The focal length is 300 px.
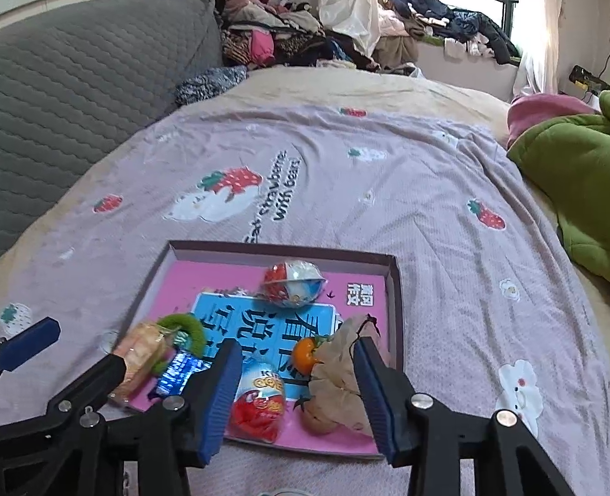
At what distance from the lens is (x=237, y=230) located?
42.4cm

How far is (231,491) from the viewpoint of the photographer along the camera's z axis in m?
0.184

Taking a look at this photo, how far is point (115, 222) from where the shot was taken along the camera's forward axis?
45.4 cm

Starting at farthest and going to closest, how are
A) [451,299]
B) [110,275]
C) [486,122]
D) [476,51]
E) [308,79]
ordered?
[476,51] → [308,79] → [486,122] → [110,275] → [451,299]

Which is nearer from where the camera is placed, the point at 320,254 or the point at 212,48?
the point at 320,254

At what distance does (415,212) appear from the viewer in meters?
0.433

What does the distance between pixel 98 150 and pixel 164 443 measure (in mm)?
959

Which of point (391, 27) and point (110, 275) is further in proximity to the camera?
point (391, 27)

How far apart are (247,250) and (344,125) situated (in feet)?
1.489

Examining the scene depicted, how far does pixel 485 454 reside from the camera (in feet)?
0.188

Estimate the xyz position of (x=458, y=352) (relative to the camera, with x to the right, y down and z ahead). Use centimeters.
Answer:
(16.8, 11.0, 27.5)

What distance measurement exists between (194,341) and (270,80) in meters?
1.220

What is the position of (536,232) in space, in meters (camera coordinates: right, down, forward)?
(0.380, -0.034, 0.374)

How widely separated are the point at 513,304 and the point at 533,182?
1.244 feet

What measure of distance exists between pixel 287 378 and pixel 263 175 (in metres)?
0.363

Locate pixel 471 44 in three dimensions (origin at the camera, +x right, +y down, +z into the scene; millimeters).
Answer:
(1389, -1735, 1735)

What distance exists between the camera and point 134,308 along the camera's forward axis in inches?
12.06

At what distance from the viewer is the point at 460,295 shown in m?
0.326

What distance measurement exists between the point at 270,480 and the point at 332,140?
0.605 m

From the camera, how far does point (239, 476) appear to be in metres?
0.196

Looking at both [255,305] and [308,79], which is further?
[308,79]

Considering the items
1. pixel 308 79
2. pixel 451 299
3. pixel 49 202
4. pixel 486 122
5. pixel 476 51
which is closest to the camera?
pixel 451 299

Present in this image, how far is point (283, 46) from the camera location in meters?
1.427
